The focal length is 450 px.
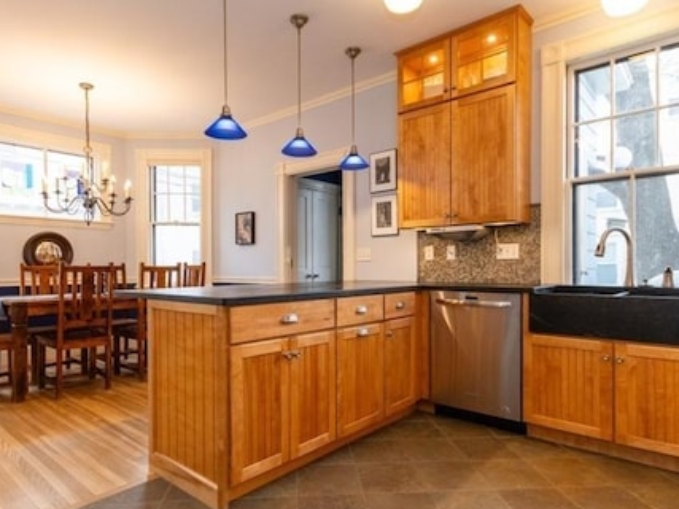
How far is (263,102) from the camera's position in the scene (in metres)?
4.63

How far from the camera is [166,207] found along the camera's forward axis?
5651mm

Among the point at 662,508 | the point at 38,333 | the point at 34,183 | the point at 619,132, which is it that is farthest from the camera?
the point at 34,183

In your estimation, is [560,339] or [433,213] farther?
[433,213]

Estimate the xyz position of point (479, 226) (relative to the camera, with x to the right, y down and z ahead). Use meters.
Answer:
(0.97, -0.19, 3.19)

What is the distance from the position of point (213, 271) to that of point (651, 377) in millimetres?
4622

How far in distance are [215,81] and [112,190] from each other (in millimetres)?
1446

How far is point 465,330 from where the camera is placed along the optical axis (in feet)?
9.51

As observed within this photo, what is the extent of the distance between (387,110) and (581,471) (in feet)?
9.89

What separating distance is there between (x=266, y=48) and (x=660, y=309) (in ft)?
10.1

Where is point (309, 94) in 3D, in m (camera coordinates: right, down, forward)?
(-0.31, -1.56, 4.40)

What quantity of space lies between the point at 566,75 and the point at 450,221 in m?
1.23

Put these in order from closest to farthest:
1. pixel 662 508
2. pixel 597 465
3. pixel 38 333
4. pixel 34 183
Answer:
1. pixel 662 508
2. pixel 597 465
3. pixel 38 333
4. pixel 34 183

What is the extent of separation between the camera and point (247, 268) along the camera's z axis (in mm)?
5323

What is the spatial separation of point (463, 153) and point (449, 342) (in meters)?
1.31

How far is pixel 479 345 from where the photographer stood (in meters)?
2.85

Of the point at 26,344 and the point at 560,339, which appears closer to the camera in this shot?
the point at 560,339

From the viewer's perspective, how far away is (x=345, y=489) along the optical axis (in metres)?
2.07

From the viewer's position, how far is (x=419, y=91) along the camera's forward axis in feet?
11.3

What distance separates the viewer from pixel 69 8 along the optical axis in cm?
285

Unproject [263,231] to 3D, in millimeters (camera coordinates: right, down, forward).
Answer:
(-889, -261, 5114)

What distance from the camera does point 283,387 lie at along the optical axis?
2093 mm
